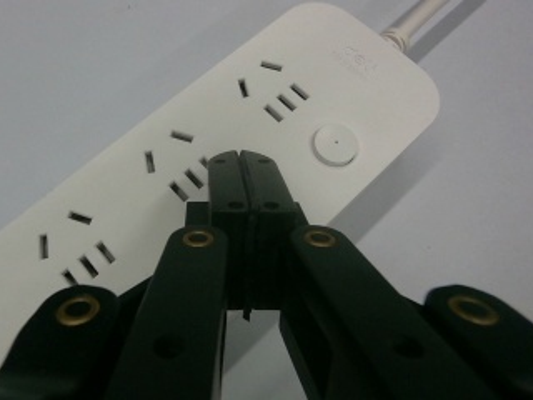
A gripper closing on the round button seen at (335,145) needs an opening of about 14 millimeters.
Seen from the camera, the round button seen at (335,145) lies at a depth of 119 millimeters.
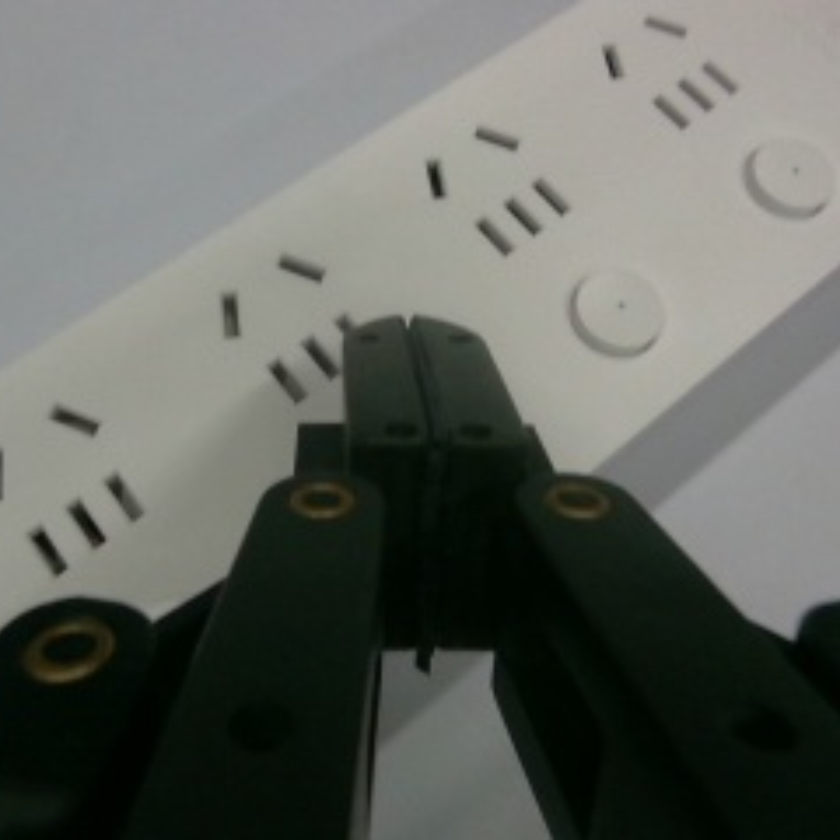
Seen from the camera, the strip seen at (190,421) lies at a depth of 114 millimeters.
